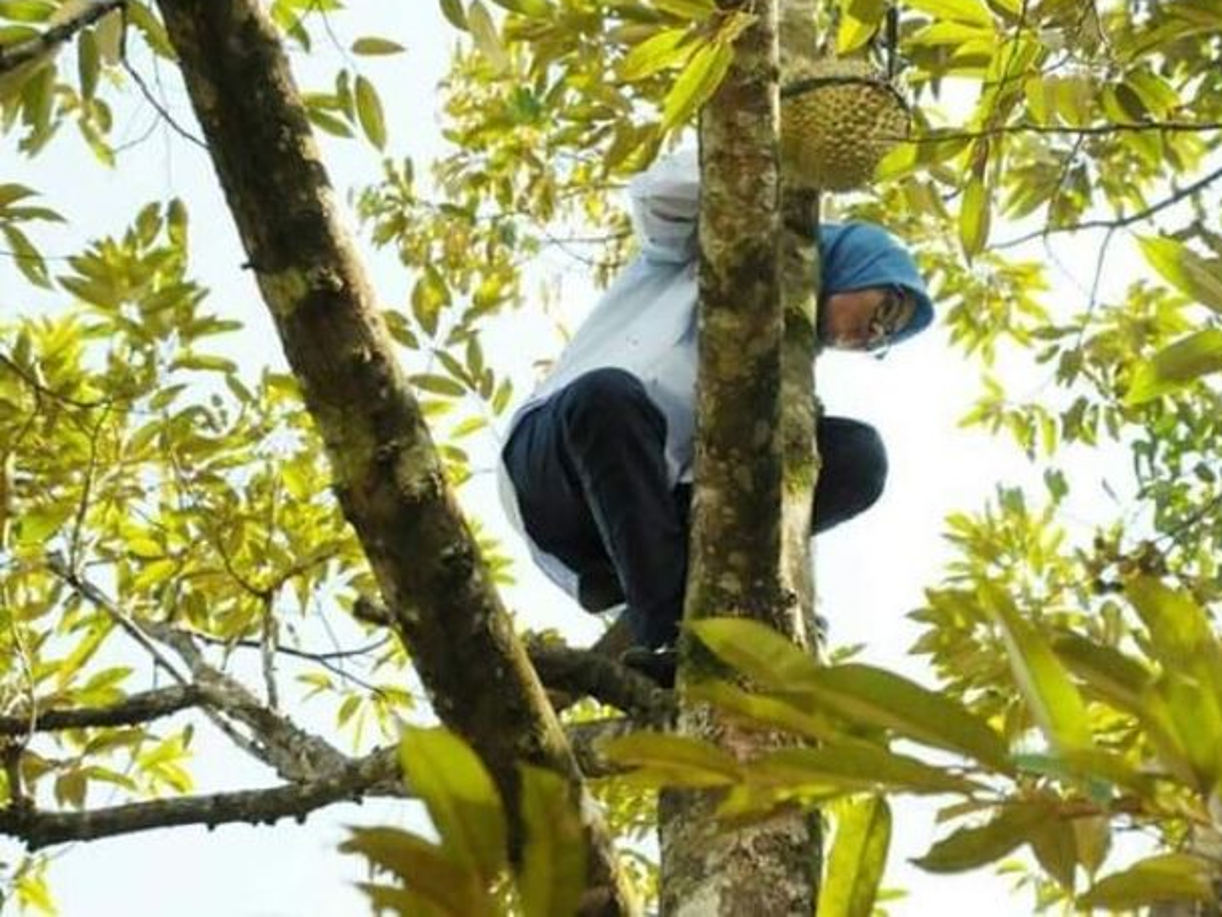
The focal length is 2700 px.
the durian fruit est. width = 23 cm
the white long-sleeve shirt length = 77 cm
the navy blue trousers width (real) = 44 cm
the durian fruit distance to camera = 446 cm
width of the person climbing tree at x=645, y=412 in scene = 54 cm
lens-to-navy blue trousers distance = 433 cm
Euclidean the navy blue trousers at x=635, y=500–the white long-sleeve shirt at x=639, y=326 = 45 cm
